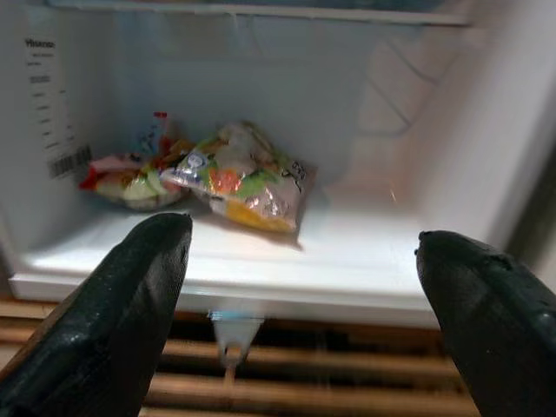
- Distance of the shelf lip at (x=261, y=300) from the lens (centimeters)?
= 26.9
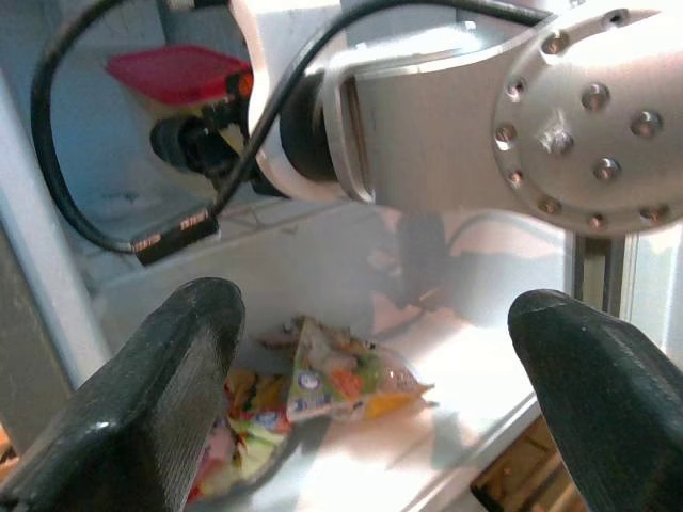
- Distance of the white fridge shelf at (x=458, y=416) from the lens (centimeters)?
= 36.3
